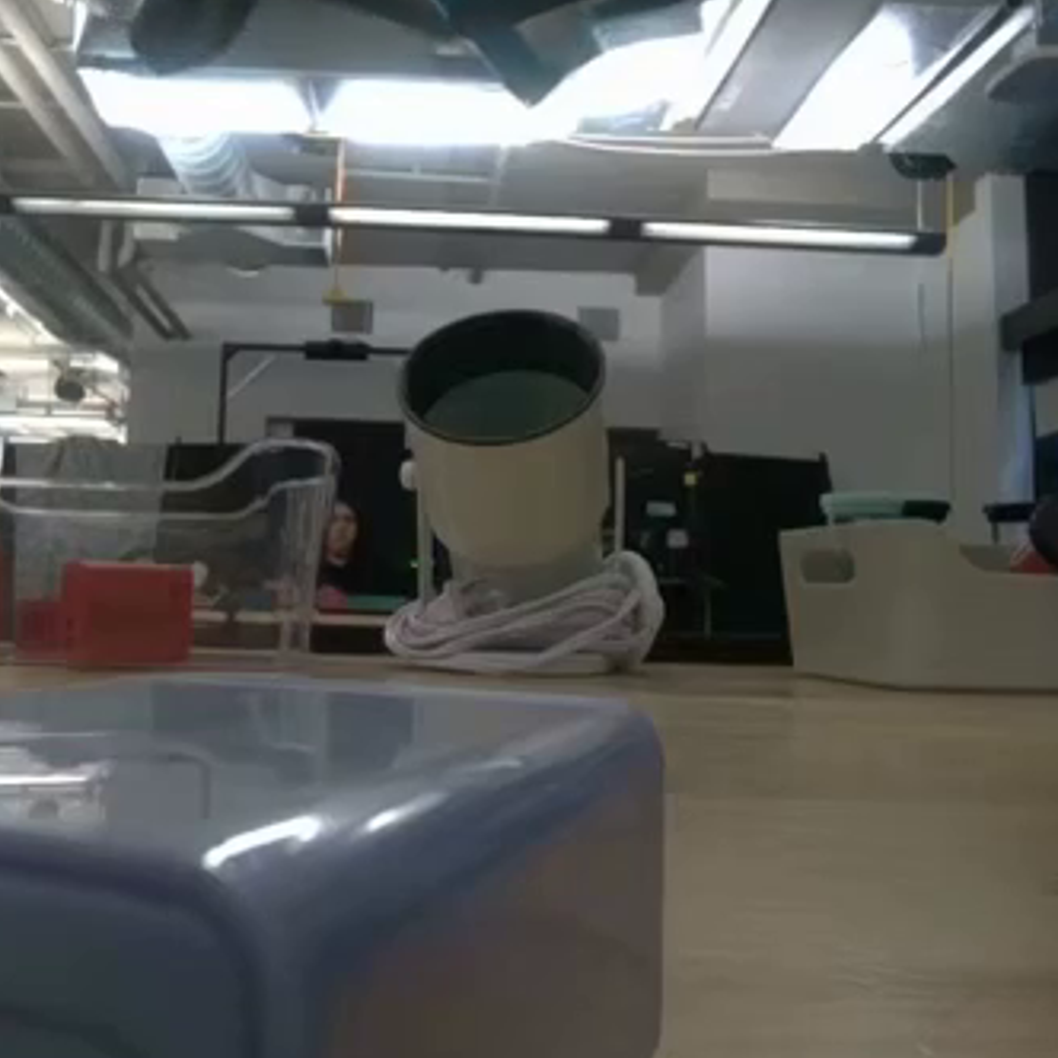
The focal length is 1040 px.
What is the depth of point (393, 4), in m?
0.361
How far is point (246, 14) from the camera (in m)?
0.418
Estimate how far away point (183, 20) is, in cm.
37.0
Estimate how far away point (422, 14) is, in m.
0.363
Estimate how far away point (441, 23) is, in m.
0.367
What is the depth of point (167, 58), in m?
0.380
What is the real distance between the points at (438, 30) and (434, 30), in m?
0.001
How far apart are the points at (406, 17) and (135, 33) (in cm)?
10.0
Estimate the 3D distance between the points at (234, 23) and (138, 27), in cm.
5.6
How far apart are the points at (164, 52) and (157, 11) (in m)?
0.014
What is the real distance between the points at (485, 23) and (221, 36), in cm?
13.9
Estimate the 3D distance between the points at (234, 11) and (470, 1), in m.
0.129
